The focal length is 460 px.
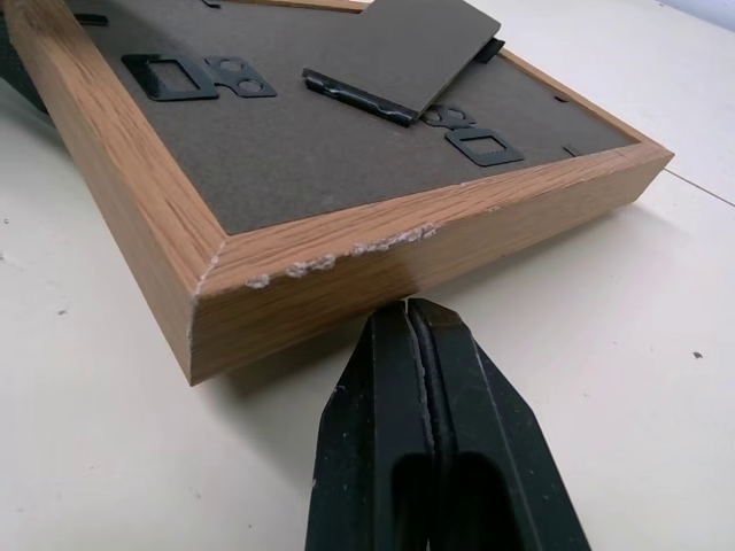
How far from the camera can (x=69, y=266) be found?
0.338ft

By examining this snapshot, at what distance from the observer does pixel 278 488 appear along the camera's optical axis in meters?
0.08

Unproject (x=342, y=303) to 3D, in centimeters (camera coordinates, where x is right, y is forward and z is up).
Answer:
(-0.3, 7.9, -0.5)

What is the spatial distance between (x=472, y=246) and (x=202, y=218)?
0.186 ft

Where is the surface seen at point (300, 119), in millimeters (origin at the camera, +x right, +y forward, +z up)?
(-15, 108, 37)

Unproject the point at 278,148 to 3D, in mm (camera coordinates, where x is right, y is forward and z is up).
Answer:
(-18, 95, 26)

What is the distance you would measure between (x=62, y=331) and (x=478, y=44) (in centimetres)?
17.5

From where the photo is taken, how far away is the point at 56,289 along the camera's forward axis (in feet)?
0.32

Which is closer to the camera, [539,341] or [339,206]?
[339,206]

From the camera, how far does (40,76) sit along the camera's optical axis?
0.324 feet

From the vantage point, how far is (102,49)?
104mm

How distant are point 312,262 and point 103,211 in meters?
0.04

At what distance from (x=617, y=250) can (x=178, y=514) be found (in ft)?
0.53

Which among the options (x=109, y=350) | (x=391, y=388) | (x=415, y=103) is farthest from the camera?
(x=415, y=103)

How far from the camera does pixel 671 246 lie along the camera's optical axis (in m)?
0.17

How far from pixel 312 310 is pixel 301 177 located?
2.9cm

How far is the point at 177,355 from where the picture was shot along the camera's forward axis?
69 millimetres

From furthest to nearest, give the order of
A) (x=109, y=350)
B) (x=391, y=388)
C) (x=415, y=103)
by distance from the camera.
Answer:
(x=415, y=103)
(x=109, y=350)
(x=391, y=388)

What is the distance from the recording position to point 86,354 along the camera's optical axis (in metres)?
0.09

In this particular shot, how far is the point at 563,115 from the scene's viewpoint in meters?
0.17

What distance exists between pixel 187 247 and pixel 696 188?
0.24 meters

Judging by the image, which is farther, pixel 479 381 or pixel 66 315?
pixel 66 315
